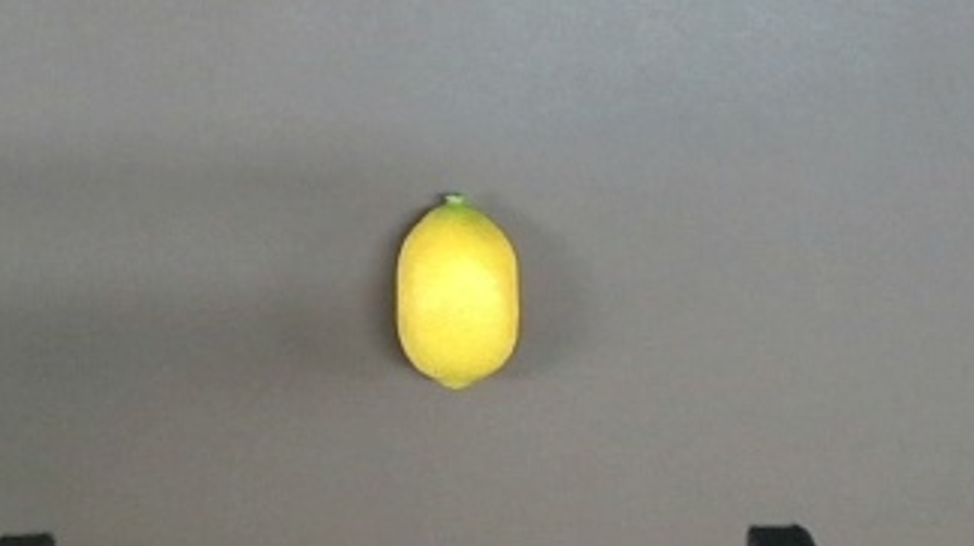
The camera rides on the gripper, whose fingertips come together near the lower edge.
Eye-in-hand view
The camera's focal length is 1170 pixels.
Does the direction the gripper faces take it within 2 centimetres of the lemon? Yes or no?

No

